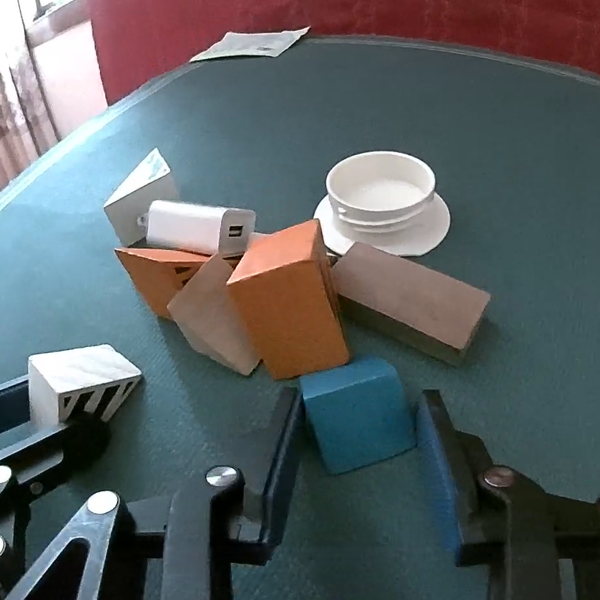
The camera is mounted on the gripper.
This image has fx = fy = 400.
Q: Suppose the picture is shown in a mirror. Does the orange block @ (158, 274) then appear on the right?
(a) no
(b) yes
A: b
Q: If a gripper meant to grasp the leftmost of the orange block @ (158, 274) or the long tan wooden block @ (416, 304) in the image slipped onto the other one, which did it end up grasping?
(a) the long tan wooden block
(b) the orange block
A: a
Q: Viewed upside down, would the blue block @ (357, 413) look lower in the photo than the long tan wooden block @ (416, 304)?
(a) yes
(b) no
A: b
Q: Should a planner that only sees the left half of the picture be able to grasp the long tan wooden block @ (416, 304)?
(a) no
(b) yes
A: a
